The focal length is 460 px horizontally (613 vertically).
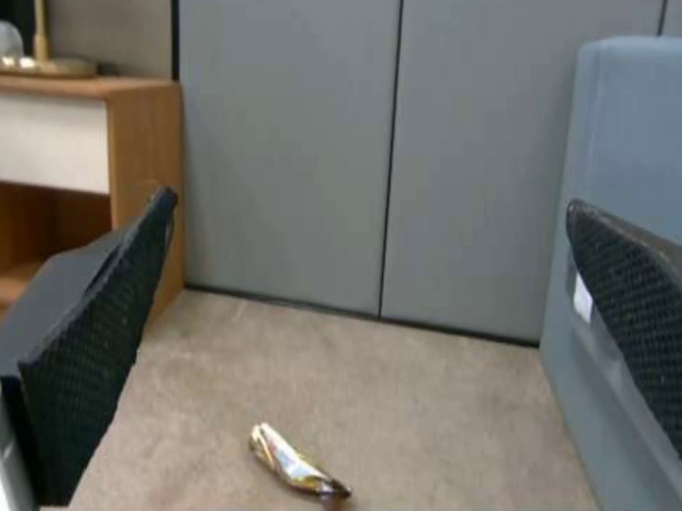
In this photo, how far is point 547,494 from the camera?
0.758 metres

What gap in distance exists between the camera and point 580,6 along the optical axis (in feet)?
3.189

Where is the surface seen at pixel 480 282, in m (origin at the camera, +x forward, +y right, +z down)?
(1.153, 0.345, 0.050)

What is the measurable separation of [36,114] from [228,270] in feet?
1.737

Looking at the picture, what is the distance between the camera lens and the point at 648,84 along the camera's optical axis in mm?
834

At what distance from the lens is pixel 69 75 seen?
970mm

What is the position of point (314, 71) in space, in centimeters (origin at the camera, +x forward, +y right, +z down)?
(109.4, -6.5, -33.3)

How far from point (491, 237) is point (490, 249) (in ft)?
0.072

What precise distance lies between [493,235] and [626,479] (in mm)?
548

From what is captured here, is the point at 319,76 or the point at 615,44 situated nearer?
the point at 615,44

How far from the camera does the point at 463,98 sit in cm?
105.5

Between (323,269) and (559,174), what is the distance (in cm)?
59.6

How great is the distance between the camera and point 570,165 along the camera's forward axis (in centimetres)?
97.8

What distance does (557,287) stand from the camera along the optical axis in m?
1.005

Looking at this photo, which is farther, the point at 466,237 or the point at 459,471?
the point at 466,237

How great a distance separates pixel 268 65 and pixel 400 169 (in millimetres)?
375

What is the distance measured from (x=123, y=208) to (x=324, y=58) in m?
0.518

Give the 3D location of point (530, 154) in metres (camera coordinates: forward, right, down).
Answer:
(1.061, 0.438, -0.176)

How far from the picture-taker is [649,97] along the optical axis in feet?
2.746

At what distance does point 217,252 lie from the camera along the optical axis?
1246mm
